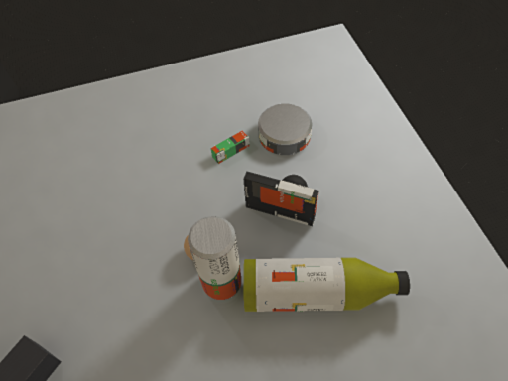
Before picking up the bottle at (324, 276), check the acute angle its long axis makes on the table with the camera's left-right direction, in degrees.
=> ~0 degrees
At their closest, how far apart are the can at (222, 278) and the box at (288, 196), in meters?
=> ~0.09 meters
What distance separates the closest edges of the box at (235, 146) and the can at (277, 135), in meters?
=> ~0.02 meters
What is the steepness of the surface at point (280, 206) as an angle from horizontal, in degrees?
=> ~90 degrees
